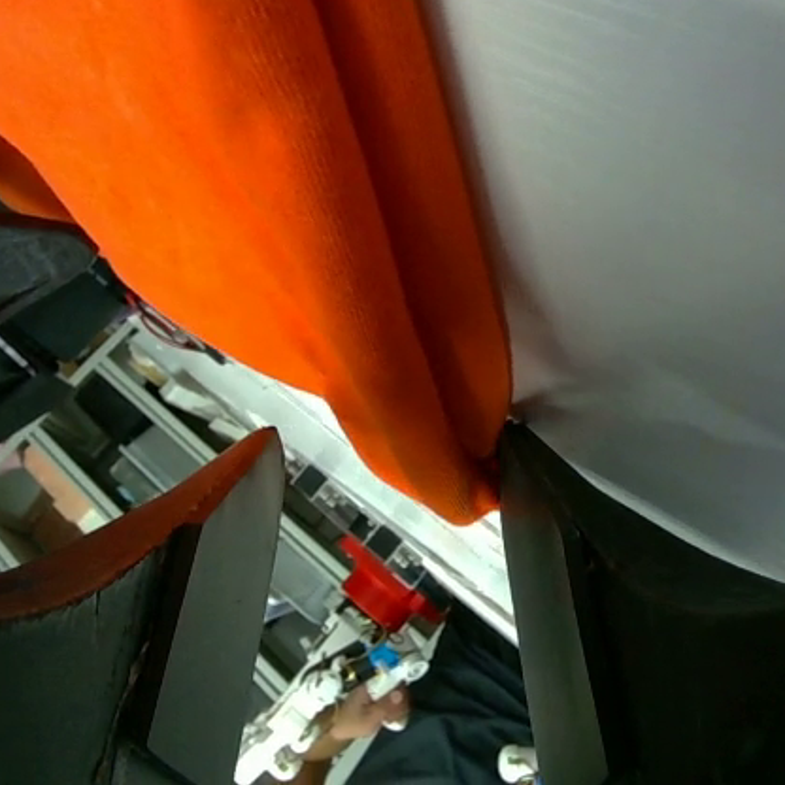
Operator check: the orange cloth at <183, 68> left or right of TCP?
Left
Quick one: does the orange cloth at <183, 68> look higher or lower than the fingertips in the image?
Higher
